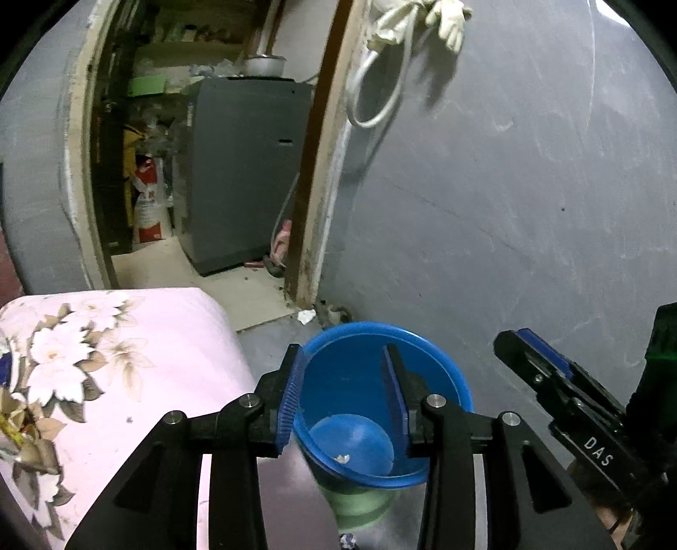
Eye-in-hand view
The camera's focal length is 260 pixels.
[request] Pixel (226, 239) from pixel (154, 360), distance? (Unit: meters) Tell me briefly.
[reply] 0.976 m
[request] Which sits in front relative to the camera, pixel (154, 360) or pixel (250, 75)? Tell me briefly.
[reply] pixel (154, 360)
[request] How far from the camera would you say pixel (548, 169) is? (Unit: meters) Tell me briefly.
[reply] Estimated at 0.382 m.
